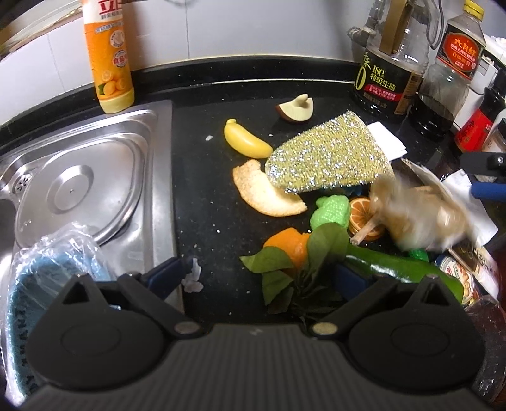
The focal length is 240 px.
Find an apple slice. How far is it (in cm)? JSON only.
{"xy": [297, 110], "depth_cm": 27.1}
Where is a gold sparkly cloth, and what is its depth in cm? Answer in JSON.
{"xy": [338, 153], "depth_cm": 18.9}
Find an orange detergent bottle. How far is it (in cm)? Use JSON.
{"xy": [111, 83], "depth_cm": 24.2}
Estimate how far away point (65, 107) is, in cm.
27.5
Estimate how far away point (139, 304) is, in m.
0.07
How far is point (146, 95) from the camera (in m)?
0.31
